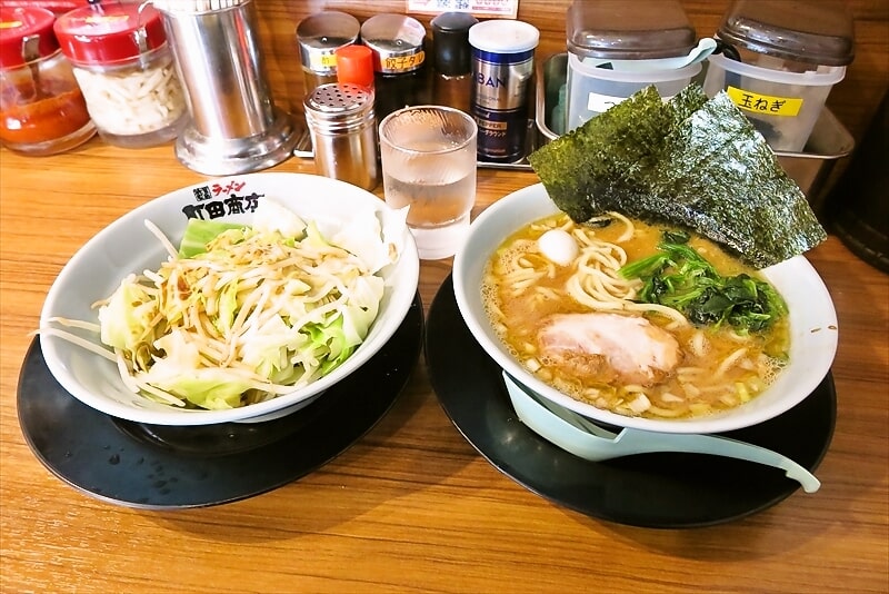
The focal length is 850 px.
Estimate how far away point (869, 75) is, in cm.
62.6
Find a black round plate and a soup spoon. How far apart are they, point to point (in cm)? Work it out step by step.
Black round plate: pixel (616, 477), depth ≈ 43.7 cm
Soup spoon: pixel (635, 441), depth ≈ 41.7 cm
Offset across the image ≈ 2.3 cm
Depth offset = 43.7 − 41.7 = 2.0 cm
Straight-line distance = √(offset across the image² + depth offset²) = √(2.3² + 2.0²) = 3.0 cm
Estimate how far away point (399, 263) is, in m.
0.504
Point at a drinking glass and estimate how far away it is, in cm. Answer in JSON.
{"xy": [430, 174], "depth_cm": 58.2}
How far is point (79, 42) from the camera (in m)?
0.634
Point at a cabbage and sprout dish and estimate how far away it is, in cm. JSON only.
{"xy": [240, 310], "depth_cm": 49.0}
